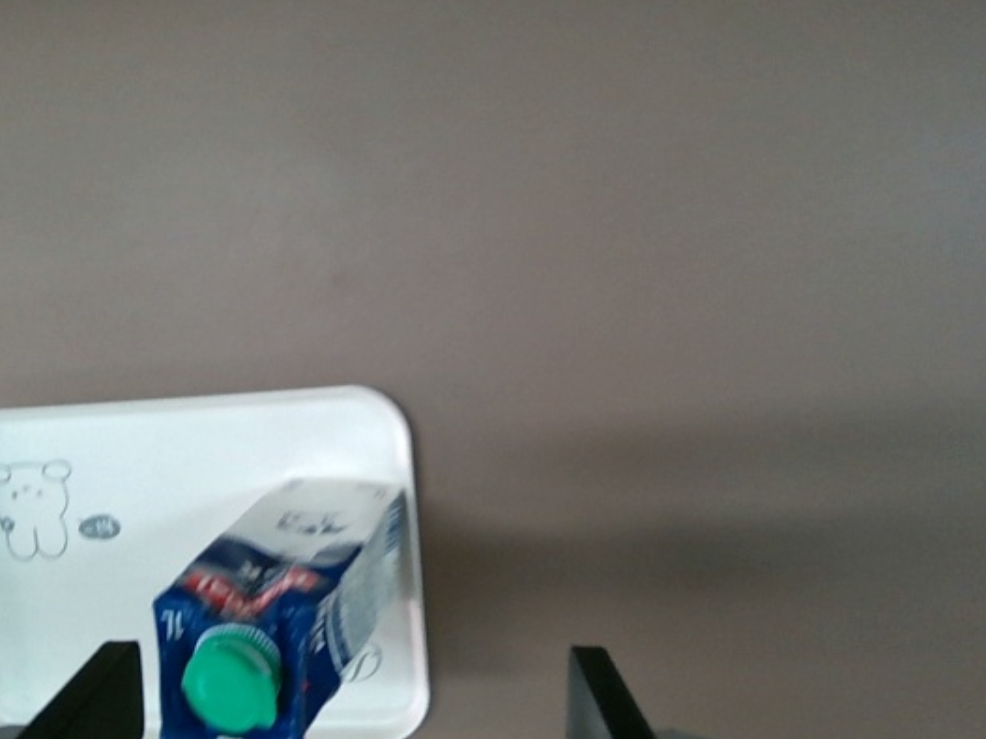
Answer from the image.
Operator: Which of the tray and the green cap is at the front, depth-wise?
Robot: green cap
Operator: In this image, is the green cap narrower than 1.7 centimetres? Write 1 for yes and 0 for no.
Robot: 0
